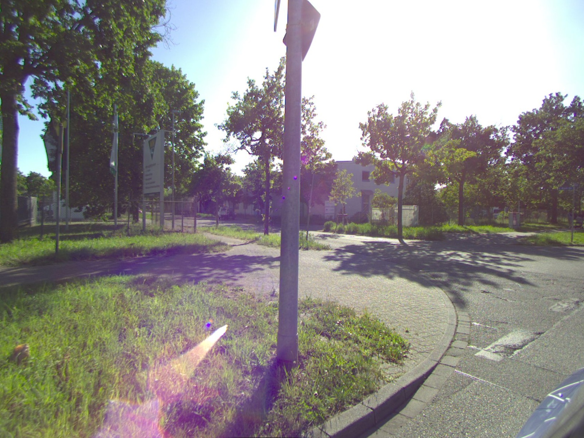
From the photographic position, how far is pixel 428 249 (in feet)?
46.7

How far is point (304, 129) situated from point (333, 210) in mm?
36272

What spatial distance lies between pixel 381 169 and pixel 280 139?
10.3 meters

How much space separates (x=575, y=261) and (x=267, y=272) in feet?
32.4

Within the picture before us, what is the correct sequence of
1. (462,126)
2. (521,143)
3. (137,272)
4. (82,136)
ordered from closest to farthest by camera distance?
1. (137,272)
2. (82,136)
3. (462,126)
4. (521,143)

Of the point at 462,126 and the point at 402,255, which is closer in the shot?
the point at 402,255

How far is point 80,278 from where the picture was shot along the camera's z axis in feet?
19.3

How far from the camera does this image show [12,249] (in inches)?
318

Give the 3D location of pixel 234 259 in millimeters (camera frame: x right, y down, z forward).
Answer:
(-1589, 1051, 9796)

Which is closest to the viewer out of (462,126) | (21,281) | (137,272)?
(21,281)

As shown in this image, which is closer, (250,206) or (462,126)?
(462,126)

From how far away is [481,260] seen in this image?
11417 mm

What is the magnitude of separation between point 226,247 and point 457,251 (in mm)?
8506

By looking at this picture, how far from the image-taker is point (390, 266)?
10.2 meters

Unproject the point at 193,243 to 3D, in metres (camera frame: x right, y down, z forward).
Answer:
(-3.11, 0.74, 11.25)

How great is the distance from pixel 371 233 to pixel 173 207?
1256 cm

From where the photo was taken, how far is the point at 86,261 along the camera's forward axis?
7.95 meters

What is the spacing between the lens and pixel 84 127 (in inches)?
811

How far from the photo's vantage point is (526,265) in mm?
10471

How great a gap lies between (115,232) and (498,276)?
41.4 feet

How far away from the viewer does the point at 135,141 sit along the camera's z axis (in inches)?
798

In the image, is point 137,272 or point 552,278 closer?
point 137,272

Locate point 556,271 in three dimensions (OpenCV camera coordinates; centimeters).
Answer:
(668, 127, 964)
